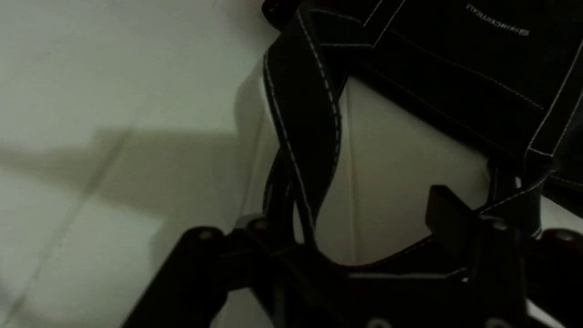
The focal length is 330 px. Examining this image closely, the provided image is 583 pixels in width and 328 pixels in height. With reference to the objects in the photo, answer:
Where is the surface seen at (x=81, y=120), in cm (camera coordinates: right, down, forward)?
(-13.9, -3.0, 21.9)

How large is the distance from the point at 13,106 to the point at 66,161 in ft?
0.17

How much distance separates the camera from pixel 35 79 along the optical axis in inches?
8.88

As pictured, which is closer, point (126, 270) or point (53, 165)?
point (126, 270)

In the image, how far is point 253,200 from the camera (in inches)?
9.05

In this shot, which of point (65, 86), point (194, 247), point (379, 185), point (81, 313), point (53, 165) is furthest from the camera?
point (379, 185)

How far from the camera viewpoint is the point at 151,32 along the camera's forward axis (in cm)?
31.3

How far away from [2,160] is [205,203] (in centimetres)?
11.0

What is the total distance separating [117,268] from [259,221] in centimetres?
9.7

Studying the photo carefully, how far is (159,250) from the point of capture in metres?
0.18

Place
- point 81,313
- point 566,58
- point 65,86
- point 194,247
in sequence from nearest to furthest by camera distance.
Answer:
point 194,247
point 81,313
point 65,86
point 566,58

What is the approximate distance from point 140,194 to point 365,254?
153 mm

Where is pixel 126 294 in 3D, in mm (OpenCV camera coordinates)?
(-82, 63, 164)

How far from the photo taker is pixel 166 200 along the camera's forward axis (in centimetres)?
20.5

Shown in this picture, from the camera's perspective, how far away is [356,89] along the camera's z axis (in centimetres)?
39.1

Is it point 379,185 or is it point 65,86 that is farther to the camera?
point 379,185

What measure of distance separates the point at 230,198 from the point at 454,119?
29.1 cm

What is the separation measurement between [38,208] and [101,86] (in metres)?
0.11

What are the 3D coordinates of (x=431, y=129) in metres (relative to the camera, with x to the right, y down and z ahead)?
(0.162, -0.042, 0.393)

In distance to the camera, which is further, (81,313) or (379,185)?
(379,185)

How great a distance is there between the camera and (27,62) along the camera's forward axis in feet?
0.76

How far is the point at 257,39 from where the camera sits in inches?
14.93

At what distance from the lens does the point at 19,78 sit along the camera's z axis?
22.2 cm
